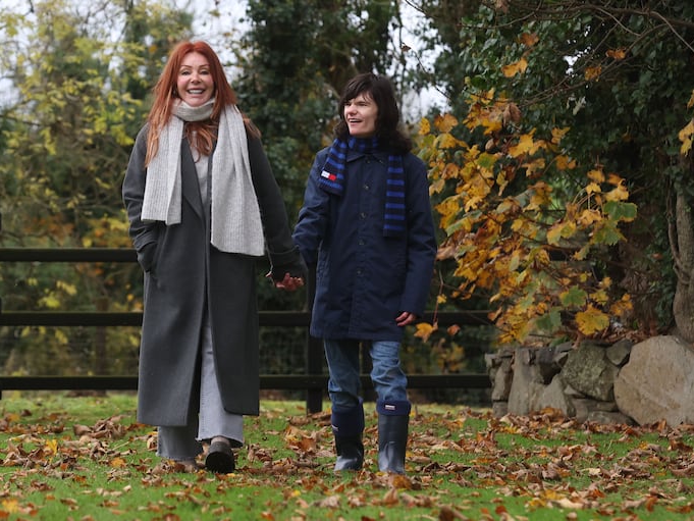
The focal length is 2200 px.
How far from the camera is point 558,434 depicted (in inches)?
544

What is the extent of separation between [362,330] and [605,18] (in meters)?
5.30

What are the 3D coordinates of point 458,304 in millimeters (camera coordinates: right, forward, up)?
(1556, 30881, -614)

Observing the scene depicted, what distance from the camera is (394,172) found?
975cm

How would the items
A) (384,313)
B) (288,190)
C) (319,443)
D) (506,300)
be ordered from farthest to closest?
(288,190), (506,300), (319,443), (384,313)

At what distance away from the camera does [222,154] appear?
964 centimetres

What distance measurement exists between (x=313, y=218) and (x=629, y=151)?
276 inches

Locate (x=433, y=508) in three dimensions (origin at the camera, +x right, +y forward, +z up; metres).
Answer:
(0.31, 7.89, -0.89)

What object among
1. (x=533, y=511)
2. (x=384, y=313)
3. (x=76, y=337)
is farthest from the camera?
(x=76, y=337)

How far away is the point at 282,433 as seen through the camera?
1414cm

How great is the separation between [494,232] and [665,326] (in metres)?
1.65

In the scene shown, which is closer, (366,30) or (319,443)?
(319,443)

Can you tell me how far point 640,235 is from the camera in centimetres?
1699

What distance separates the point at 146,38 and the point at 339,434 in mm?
31231

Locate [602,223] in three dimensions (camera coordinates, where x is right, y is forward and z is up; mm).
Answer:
(1578, 13604, 226)

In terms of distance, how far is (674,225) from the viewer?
15.6 m

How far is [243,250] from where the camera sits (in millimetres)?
9579

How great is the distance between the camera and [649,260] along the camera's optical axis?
16.1 metres

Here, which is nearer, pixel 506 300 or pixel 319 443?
pixel 319 443

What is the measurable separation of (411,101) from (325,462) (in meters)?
22.1

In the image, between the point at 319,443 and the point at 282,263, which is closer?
the point at 282,263

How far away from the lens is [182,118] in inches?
386

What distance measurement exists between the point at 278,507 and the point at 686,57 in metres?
7.44
